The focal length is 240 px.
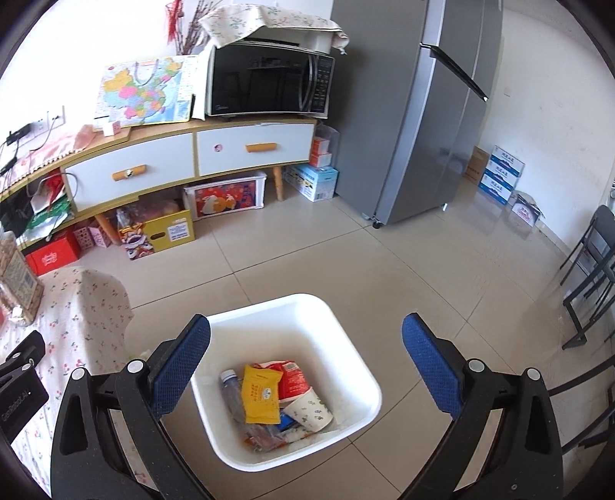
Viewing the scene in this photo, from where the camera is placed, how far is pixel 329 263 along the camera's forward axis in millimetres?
827

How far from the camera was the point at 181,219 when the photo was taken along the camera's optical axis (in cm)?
73.0

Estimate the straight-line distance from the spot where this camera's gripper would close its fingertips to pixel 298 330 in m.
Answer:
0.30

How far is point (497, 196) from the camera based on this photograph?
1.94 meters

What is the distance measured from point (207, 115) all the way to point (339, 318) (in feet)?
2.45

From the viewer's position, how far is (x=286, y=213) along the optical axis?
1025 mm

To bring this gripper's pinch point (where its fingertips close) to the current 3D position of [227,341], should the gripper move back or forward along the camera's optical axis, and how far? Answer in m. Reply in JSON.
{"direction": "forward", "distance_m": 0.219}

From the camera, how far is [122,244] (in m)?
0.73

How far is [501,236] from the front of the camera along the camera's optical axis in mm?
1265

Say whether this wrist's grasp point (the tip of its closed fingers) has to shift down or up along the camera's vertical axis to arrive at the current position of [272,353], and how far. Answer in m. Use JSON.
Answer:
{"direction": "down", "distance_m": 0.163}

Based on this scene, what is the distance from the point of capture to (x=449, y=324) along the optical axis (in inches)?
26.55

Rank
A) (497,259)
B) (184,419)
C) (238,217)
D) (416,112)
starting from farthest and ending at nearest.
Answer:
(497,259)
(238,217)
(416,112)
(184,419)

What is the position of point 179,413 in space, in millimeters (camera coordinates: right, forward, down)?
(-292, 386, 370)

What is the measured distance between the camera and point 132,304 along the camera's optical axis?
22.15 inches

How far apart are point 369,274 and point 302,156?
0.56 meters

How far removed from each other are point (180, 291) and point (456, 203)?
1.78 meters

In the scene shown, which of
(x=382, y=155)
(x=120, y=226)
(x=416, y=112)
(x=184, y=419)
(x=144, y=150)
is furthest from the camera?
(x=382, y=155)

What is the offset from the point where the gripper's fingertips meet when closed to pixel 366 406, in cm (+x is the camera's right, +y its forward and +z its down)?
(8.0, 13.8, 17.6)

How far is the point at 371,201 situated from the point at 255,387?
0.87 metres

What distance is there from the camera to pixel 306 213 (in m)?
1.05

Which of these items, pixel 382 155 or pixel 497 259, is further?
pixel 497 259

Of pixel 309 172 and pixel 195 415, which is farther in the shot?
pixel 309 172

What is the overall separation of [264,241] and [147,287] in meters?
0.45

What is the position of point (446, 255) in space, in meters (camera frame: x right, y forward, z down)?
(0.645, 0.970, 0.023)

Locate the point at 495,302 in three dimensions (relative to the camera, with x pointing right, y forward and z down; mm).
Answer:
(818, 778, 223)

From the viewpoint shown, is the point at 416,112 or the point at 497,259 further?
the point at 497,259

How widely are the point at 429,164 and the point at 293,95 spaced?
0.65 meters
